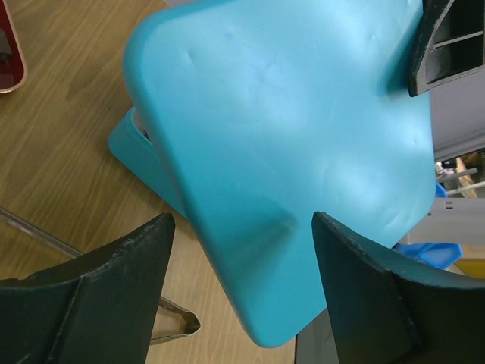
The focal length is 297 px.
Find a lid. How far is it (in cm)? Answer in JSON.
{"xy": [296, 137], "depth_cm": 14.8}
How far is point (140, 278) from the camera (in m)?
0.10
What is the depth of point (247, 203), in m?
0.14
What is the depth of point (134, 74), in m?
0.11
